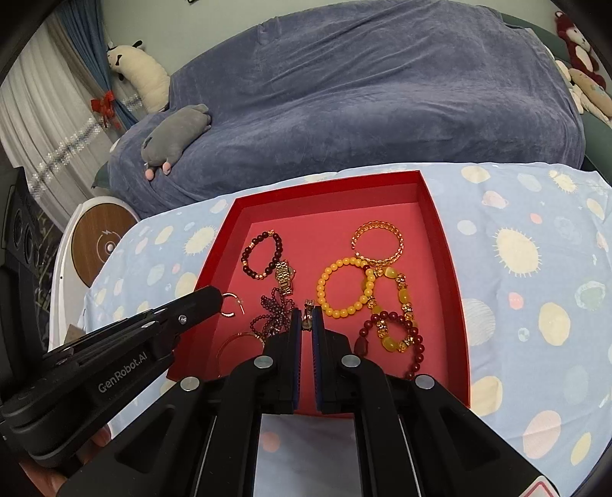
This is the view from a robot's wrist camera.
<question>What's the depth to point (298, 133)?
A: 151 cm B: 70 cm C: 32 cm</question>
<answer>B</answer>
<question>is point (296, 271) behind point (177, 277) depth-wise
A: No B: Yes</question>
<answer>A</answer>
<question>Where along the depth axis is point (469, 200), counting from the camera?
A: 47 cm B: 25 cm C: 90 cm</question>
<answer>B</answer>
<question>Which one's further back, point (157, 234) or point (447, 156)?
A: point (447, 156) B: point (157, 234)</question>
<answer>A</answer>
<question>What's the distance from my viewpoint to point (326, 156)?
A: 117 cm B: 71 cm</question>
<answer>B</answer>
